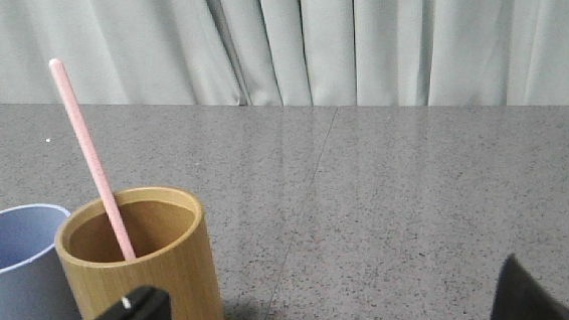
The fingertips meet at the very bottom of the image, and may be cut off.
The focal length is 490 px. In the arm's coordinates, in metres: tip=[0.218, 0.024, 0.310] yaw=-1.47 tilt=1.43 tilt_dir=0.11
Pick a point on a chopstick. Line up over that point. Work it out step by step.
Chopstick: pixel (93, 162)
Going straight down, the gripper lands: below the picture
Gap right in the picture ≈ -0.147 m
Gap up in the picture ≈ 0.189 m
Picture right, in the arm's axes = (cos(yaw), sin(yaw)) = (cos(-1.47), sin(-1.47)) = (0.101, -0.995)
Picture up, in the arm's axes = (-sin(yaw), cos(yaw)) = (0.995, 0.101)
Move = gap right × picture right + gap up × picture up = -0.147 × (0.101, -0.995) + 0.189 × (0.995, 0.101) = (0.173, 0.165) m
Target = tip + move = (0.218, 0.024) + (0.173, 0.165) = (0.391, 0.189) m
Distance to move = √(0.173² + 0.165²) = 0.239 m
Lined up to begin with (within 0.02 m)? 0.239 ≥ 0.02, so no
